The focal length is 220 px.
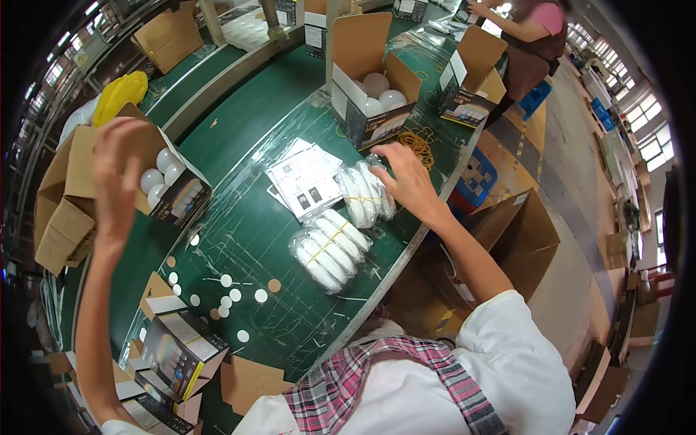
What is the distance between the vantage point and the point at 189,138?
1.533 ft

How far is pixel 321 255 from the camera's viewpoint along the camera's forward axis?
14.61 inches

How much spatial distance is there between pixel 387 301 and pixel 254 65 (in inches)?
45.95

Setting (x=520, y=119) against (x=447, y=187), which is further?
(x=520, y=119)

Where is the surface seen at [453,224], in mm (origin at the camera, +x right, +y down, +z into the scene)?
(170, 5, 312)

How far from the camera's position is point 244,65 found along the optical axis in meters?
0.477

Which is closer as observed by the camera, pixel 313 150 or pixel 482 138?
pixel 313 150

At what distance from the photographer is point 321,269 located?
1.208ft

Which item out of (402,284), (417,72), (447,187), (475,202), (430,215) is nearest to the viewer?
(430,215)

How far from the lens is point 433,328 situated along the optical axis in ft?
3.566

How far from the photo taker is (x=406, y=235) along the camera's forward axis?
1.432 ft

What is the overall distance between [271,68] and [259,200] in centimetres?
43.0

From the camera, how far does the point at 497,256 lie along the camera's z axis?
2.887ft

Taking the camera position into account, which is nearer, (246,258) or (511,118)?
(246,258)

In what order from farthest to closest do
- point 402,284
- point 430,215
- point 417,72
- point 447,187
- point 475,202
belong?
point 402,284
point 475,202
point 417,72
point 447,187
point 430,215

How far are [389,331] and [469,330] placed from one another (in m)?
0.236

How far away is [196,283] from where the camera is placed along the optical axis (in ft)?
1.281

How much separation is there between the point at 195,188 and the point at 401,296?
41.19 inches

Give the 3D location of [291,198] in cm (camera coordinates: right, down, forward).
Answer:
(-9.4, -4.4, 41.2)

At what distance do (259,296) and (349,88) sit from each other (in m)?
0.420

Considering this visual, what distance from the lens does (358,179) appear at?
400mm

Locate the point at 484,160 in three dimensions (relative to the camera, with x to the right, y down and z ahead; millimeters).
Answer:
(617, -263, 794)

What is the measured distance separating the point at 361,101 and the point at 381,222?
0.240m
